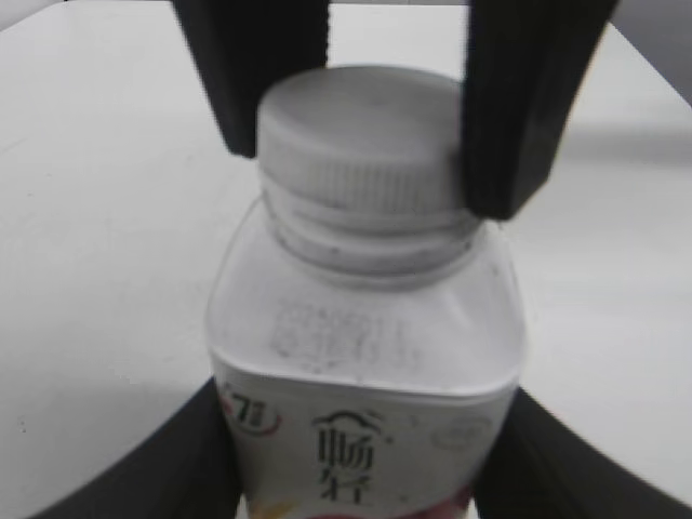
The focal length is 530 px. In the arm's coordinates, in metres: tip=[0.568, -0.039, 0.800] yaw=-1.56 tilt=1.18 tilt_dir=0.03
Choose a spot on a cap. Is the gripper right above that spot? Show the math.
Cap: at (363, 141)
Going straight down, the gripper lands at: (358, 398)
Error right in the picture ≈ 0.003 m
Error up in the picture ≈ 0.000 m
Picture right, in the arm's axes = (cos(yaw), sin(yaw)) = (cos(-1.56), sin(-1.56)) = (0.011, -1.000)
Picture up, in the arm's axes = (-sin(yaw), cos(yaw)) = (1.000, 0.011)
Move = error right × picture right + error up × picture up = 0.003 × (0.011, -1.000) + 0.000 × (1.000, 0.011) = (0.000, -0.003) m
Target = tip + move = (0.568, -0.039) + (0.000, -0.003) = (0.568, -0.042) m
Distance to move = √(0.000² + (-0.003)²) = 0.003 m
Lined up (within 0.02 m)? 0.003 < 0.02, so yes
